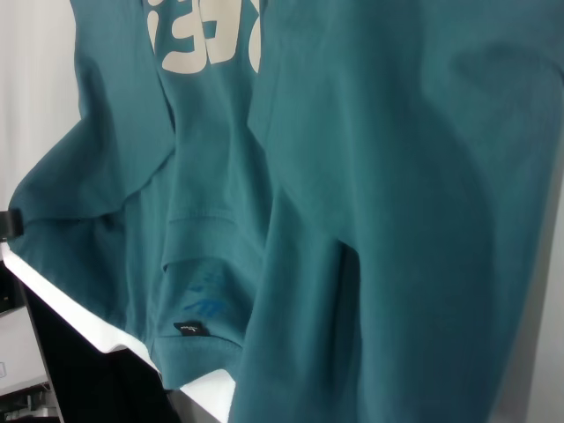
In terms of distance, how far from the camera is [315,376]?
8.87 inches

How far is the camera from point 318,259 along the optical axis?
221 millimetres

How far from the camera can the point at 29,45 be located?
0.60 metres

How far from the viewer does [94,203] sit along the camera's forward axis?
1.409 feet

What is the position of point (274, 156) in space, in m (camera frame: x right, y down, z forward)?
(-0.006, -0.026, 0.241)

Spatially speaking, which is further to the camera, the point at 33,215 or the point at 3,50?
the point at 3,50

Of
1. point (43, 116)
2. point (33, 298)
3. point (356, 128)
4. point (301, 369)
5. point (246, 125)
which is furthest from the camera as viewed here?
point (33, 298)

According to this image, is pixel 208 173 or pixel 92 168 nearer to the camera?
pixel 208 173

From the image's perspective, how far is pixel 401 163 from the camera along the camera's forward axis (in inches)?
7.10

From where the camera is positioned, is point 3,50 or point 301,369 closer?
point 301,369

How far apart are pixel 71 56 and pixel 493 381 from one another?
0.46 metres

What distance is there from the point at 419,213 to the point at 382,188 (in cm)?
1.5

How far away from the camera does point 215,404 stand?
338 mm

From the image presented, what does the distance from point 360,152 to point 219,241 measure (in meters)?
0.14

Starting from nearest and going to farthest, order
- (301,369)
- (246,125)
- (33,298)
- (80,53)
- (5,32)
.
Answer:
(301,369), (246,125), (80,53), (5,32), (33,298)

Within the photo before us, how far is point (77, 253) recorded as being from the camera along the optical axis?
0.44 meters

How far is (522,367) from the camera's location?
18.2 centimetres

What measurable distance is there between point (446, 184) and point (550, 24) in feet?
0.18

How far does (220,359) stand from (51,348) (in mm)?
544

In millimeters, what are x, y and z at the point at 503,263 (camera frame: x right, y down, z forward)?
(71, 16, 177)

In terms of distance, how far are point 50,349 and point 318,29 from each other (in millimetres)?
695

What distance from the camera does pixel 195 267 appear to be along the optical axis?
1.072ft

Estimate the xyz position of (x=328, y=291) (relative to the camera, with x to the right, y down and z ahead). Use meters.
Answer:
(0.017, 0.031, 0.218)
